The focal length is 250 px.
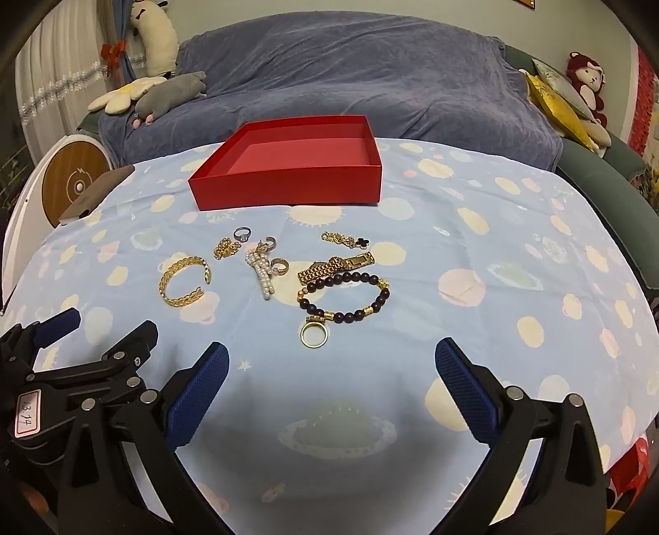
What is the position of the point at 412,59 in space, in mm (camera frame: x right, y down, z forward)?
(413, -1045, 902)

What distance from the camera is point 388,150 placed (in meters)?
0.414

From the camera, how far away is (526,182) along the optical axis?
358 millimetres

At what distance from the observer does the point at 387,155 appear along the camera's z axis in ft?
1.304

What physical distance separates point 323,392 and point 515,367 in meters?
0.155

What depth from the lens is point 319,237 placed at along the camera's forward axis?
0.852 ft

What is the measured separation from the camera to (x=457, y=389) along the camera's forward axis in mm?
85

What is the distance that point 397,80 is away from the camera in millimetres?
919

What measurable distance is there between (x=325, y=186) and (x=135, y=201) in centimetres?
34.5

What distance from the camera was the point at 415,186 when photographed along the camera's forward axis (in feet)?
1.060

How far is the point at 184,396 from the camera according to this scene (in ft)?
0.220

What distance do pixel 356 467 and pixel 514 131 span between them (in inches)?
45.32

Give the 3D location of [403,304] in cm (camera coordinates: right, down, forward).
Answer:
(6.1, 3.1, 20.2)

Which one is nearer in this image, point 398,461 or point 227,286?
point 398,461

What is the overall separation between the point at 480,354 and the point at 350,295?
4.71 inches

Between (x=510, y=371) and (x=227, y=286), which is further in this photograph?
(x=227, y=286)

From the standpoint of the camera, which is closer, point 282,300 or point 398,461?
point 398,461
